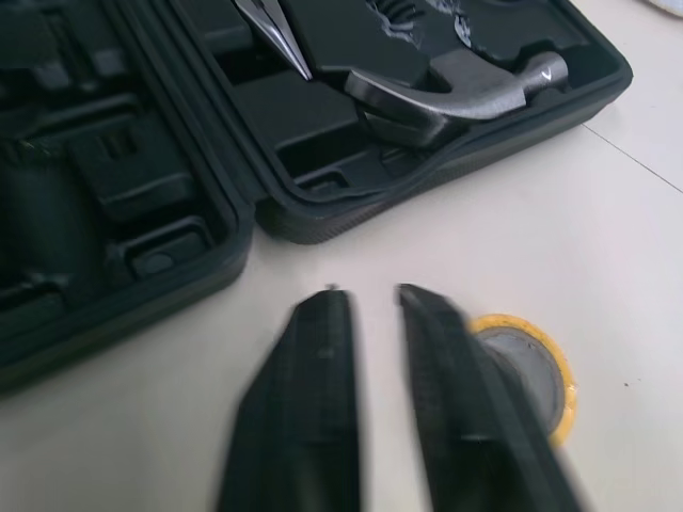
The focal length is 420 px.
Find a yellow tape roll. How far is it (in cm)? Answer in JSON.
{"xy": [528, 364], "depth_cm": 14.2}
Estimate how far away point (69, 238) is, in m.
0.127
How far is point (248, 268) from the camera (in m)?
0.145
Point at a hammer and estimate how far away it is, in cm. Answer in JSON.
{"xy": [448, 96], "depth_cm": 16.4}
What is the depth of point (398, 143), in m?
0.167
